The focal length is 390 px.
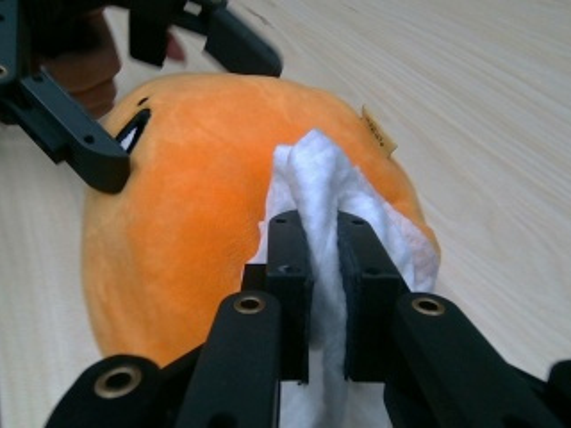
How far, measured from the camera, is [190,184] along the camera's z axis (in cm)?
12.6

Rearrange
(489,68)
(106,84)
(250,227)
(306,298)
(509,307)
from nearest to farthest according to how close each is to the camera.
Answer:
1. (306,298)
2. (250,227)
3. (509,307)
4. (106,84)
5. (489,68)

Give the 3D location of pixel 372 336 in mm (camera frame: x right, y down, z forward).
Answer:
(17, 23, 75)

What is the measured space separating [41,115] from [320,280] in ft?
0.326

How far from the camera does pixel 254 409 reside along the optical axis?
0.149ft

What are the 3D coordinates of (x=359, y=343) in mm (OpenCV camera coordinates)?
(14, 25, 75)

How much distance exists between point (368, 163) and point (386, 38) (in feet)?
0.850

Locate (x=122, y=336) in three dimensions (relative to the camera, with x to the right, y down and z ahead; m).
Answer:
(-0.043, 0.032, 0.100)

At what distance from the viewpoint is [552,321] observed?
17.3 cm

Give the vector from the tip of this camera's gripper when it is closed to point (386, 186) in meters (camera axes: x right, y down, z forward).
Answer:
(0.026, -0.015, 0.013)

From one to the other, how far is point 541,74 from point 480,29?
0.247 ft

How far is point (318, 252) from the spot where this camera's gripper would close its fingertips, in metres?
0.022

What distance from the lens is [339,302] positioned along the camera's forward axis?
85 millimetres

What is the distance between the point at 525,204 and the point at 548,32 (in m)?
0.206

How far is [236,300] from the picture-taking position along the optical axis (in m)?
0.069

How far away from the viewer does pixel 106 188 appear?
0.414ft

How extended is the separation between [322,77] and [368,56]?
0.049m

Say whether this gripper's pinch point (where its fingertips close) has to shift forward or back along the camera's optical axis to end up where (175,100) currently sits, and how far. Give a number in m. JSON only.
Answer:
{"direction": "forward", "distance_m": 0.023}

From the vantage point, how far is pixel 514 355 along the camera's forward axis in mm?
165

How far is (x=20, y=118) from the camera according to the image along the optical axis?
0.118m

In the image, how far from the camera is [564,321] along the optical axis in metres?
0.173

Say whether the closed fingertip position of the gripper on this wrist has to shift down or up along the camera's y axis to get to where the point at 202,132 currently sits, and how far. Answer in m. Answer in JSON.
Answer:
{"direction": "up", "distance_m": 0.033}

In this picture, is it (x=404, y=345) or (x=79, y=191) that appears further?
(x=79, y=191)

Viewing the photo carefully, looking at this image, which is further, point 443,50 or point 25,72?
point 443,50

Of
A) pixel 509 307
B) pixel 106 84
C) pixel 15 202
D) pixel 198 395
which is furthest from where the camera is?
pixel 15 202

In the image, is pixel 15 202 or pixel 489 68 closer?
pixel 15 202
